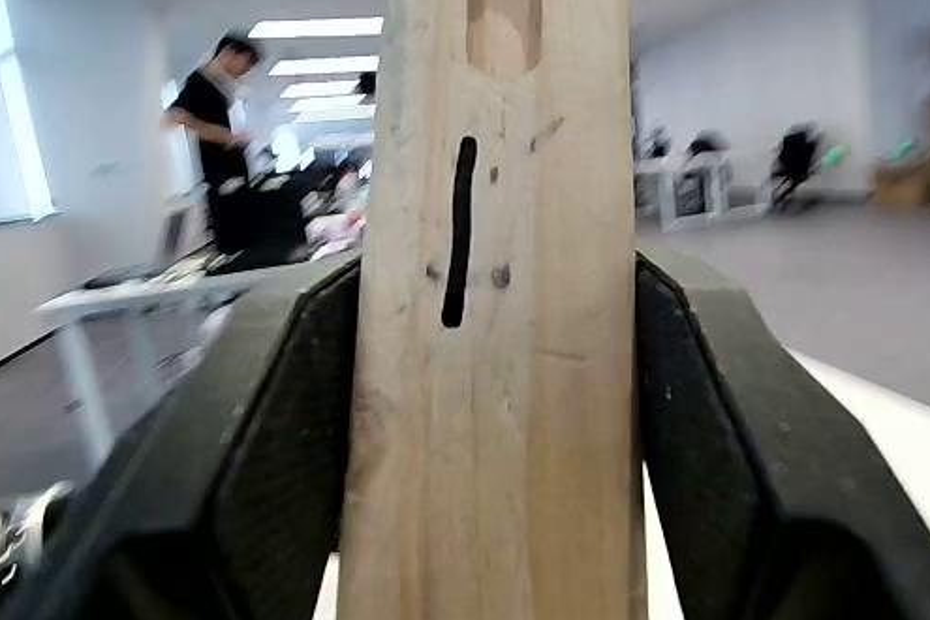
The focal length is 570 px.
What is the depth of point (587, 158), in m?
0.083
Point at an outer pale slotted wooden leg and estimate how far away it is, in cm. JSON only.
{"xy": [491, 540], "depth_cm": 7.4}
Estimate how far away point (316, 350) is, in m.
0.072
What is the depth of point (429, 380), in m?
0.077
